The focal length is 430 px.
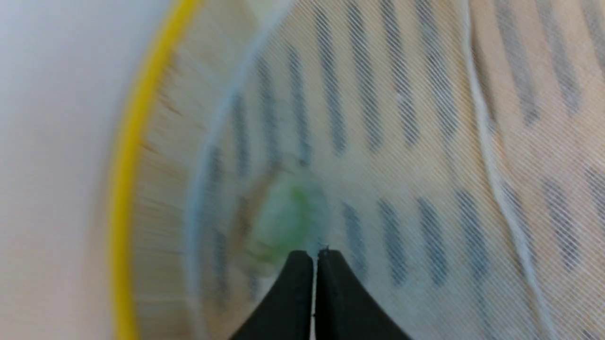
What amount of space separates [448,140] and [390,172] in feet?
0.079

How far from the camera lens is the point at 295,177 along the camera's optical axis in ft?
0.565

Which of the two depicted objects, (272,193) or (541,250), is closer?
(541,250)

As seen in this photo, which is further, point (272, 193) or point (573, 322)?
point (272, 193)

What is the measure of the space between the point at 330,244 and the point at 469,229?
0.164 ft

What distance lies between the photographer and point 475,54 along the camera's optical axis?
163mm

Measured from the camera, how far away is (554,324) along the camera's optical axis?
137mm

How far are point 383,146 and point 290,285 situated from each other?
86 millimetres

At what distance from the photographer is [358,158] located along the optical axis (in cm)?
16.7

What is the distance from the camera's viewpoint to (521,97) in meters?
0.156

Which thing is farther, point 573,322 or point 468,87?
point 468,87

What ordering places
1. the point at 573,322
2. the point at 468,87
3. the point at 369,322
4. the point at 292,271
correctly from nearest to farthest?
the point at 369,322 < the point at 292,271 < the point at 573,322 < the point at 468,87

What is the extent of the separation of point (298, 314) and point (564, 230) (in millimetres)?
107

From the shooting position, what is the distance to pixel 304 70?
0.180 meters

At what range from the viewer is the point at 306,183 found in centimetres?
17.0

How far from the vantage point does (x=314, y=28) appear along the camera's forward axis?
182mm

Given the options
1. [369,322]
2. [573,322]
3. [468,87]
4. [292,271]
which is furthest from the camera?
[468,87]

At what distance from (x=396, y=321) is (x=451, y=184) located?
53 mm

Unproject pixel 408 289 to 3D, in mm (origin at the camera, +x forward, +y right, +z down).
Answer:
(151, 37, 40)

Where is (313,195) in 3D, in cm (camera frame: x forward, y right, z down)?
(16.8, 0.4, 0.8)

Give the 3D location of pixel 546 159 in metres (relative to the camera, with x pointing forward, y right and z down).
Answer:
(0.149, 0.084, -0.005)

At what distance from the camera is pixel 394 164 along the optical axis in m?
0.162
